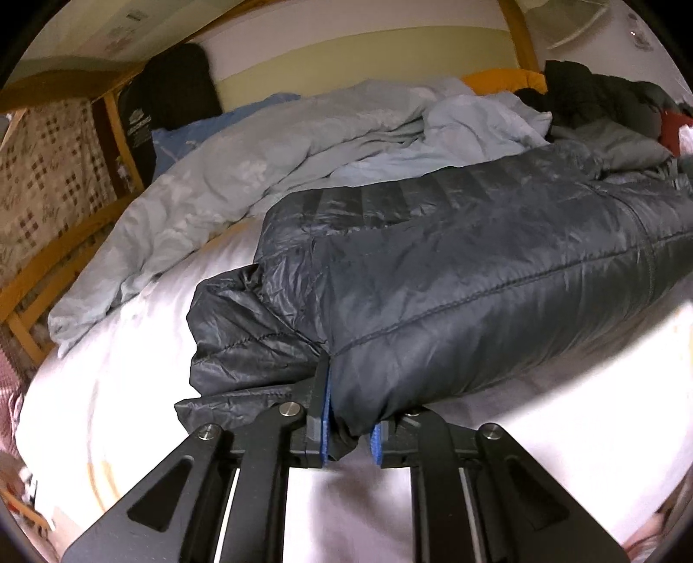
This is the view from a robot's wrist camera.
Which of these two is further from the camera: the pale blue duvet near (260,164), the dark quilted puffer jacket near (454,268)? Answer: the pale blue duvet
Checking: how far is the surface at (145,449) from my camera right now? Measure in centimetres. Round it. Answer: approximately 14 cm
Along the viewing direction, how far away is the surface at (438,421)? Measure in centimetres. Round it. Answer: approximately 7 cm
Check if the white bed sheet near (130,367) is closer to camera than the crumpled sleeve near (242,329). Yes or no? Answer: no
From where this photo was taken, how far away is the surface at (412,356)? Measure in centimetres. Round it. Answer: approximately 9 cm
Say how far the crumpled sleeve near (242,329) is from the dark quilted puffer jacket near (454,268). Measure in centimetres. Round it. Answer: approximately 12 cm
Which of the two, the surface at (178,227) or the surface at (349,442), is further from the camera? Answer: the surface at (178,227)
